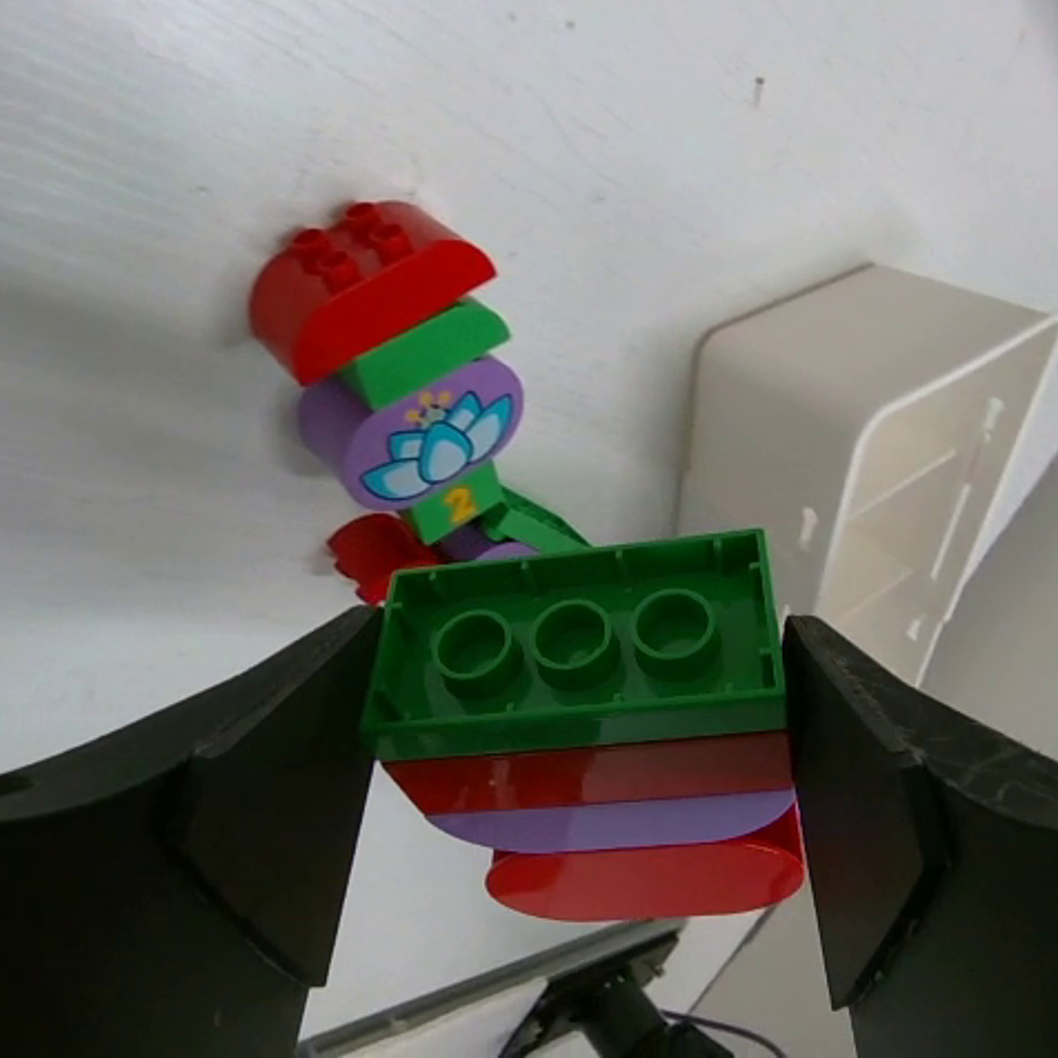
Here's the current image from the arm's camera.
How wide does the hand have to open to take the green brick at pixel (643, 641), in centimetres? 3.1 centimetres
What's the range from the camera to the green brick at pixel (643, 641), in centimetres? 13.3 centimetres
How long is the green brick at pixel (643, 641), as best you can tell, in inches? 2.4 inches
